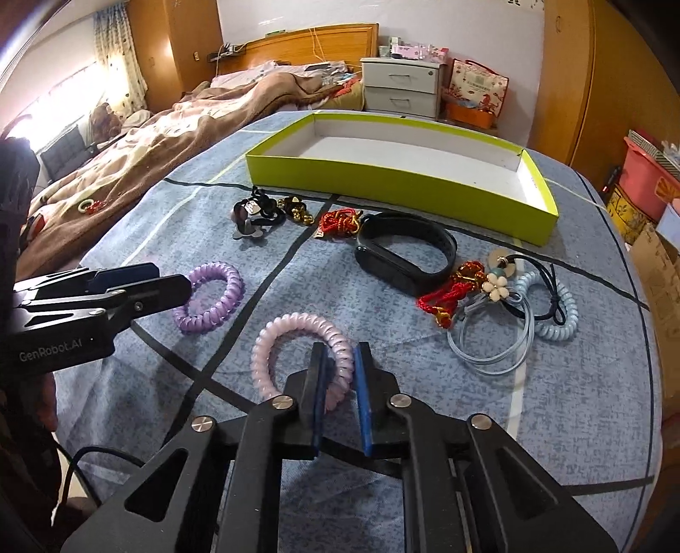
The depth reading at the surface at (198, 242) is 19 cm.
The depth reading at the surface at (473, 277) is 14 cm.
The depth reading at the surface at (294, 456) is 6 cm.
